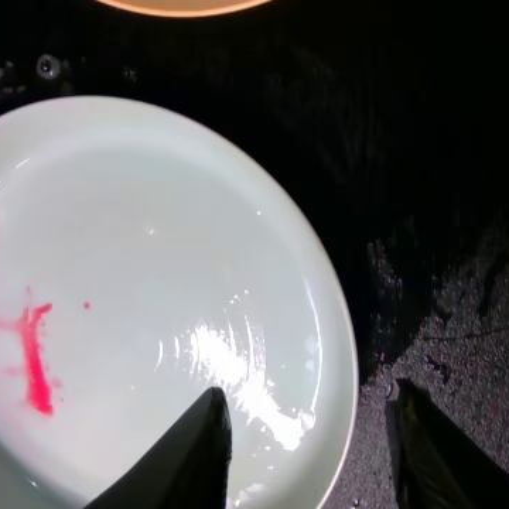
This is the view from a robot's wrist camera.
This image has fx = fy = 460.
Input: Are you pointing at the pale plate near (95, 212) closely enough that the miss is under 5 cm? Write 1 for yes and 0 for no.
Output: 0
Input: How far in the gripper's pointing direction does the pale plate near (95, 212) lie beyond the fingertips?
Output: 8.9 cm
